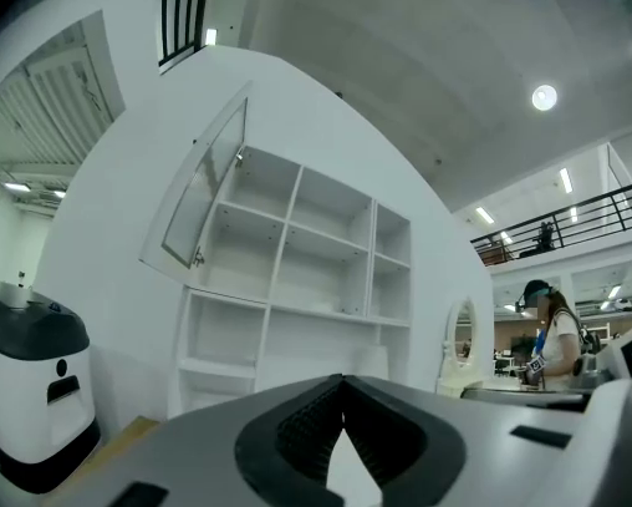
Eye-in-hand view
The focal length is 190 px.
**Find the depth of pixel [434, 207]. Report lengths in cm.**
Estimated at 180.0 centimetres.

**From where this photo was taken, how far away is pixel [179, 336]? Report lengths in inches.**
The camera is 19.8 inches from pixel [179, 336].

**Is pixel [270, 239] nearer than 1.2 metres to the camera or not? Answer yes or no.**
yes

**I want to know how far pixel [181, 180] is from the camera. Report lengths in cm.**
Pixel [181, 180] sits about 36.8 centimetres away.

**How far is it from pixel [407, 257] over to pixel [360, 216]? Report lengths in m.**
Estimated: 0.363 metres.

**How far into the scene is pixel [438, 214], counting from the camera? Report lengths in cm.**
177.8 centimetres from the camera.

